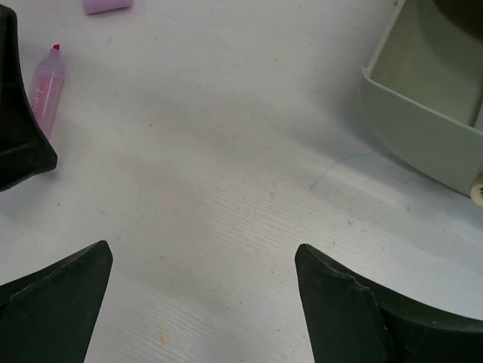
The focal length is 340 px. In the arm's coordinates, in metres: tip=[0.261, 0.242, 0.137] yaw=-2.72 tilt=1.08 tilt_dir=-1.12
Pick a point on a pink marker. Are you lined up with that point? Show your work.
Pink marker: at (48, 78)
Going straight down, the gripper lands at: (216, 265)
Gap right in the image ≈ -0.141 m
Gap up in the image ≈ 0.153 m
Image right, in the arm's axes = (cos(yaw), sin(yaw)) = (cos(-2.72), sin(-2.72)) = (-0.912, -0.409)
Image up, in the arm's axes = (-sin(yaw), cos(yaw)) = (0.409, -0.912)
Move = gap right · image right + gap up · image up = -0.141 · (-0.912, -0.409) + 0.153 · (0.409, -0.912) = (0.191, -0.082) m
Goal = tip + move = (0.261, 0.242) + (0.191, -0.082) = (0.452, 0.160) m
Length of the move = √(0.191² + (-0.082)²) = 0.208 m
Lined up (within 0.02 m)? 0.208 ≥ 0.02, so no
